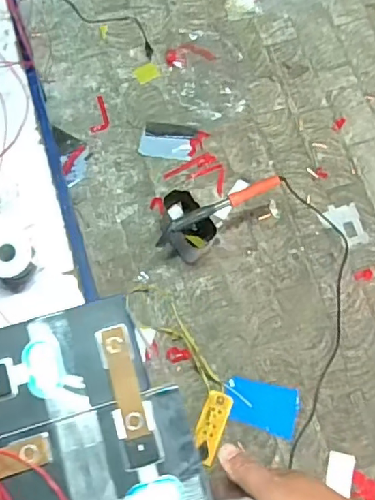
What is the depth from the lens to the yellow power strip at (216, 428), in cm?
124.4
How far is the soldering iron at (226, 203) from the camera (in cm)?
120.8
